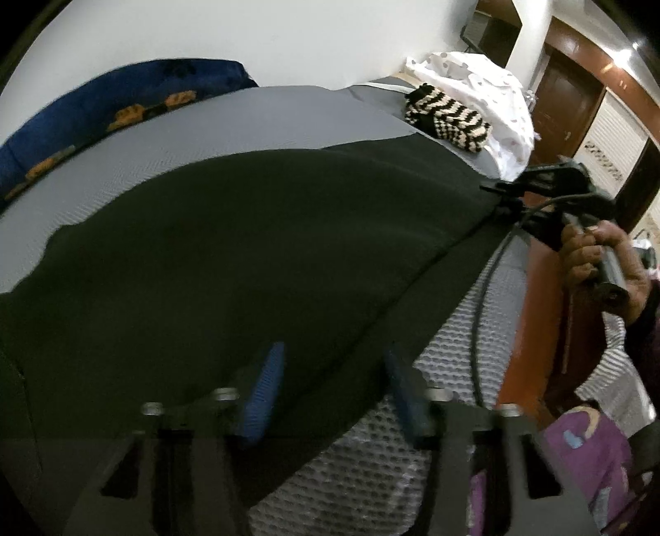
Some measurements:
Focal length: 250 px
nearest pick (the white dotted cloth at x=487, y=90, the spot at x=218, y=127) - the spot at x=218, y=127
the spot at x=319, y=247 range from camera - 0.162m
spatial distance the spot at x=319, y=247 to the dark pants at x=247, y=247 - 0.046m
the spot at x=345, y=88 observed depth - 0.631m
which nearer the black-and-cream knit at x=446, y=115 vs the dark pants at x=247, y=247 - the dark pants
the spot at x=123, y=357 z distance from camera - 0.095m
